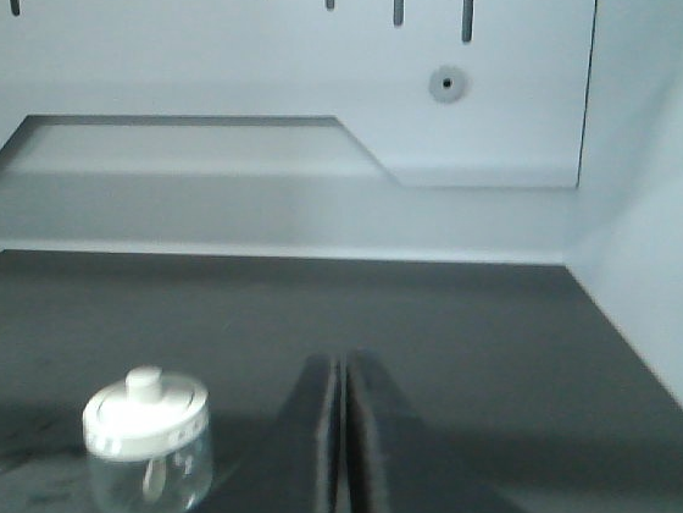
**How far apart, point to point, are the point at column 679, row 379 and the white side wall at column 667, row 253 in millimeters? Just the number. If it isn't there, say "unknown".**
125

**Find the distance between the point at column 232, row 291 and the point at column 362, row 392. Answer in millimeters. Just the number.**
801

